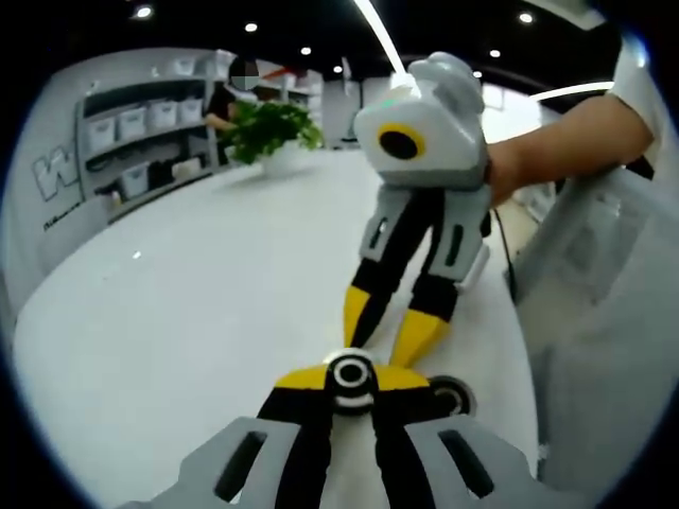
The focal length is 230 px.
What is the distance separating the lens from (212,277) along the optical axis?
0.776 feet

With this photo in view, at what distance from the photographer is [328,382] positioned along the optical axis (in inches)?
3.75

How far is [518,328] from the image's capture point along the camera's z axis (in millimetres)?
159

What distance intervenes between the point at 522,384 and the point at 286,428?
16.6 cm

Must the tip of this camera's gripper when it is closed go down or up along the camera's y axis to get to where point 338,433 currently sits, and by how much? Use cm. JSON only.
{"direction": "down", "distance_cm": 4.1}

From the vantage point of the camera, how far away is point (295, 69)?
109.63 inches

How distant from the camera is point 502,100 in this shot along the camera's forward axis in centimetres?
301.4

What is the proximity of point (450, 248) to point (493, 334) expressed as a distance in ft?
0.34

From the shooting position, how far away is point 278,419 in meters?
0.06

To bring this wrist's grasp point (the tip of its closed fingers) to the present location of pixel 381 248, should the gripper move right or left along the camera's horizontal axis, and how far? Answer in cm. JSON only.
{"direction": "right", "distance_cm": 2.0}

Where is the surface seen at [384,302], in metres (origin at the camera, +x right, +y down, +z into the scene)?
(0.027, 0.029, 0.156)

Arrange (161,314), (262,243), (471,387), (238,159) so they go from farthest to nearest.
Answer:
(238,159), (262,243), (161,314), (471,387)

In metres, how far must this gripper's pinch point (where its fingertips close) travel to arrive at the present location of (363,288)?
0.06

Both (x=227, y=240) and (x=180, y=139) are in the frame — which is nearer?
(x=227, y=240)

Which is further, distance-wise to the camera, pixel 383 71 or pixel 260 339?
pixel 383 71

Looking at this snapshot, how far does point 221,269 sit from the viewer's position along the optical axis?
25.0 cm

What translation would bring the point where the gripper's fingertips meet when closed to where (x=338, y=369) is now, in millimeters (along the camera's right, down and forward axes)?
(-8, 5, 7)

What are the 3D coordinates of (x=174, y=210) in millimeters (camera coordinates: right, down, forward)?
(-508, -151, 515)

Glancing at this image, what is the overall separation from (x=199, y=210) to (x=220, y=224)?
17.2 cm

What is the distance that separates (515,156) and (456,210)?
117 mm

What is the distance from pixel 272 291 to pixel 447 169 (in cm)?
18.6

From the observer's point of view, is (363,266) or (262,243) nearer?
(363,266)

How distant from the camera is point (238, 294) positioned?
0.21 meters

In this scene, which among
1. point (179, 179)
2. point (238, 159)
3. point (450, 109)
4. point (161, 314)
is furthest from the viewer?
point (179, 179)

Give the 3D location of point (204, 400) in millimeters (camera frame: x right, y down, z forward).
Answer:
(-99, 96, 112)

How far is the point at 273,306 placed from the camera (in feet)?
0.65

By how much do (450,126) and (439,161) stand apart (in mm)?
23
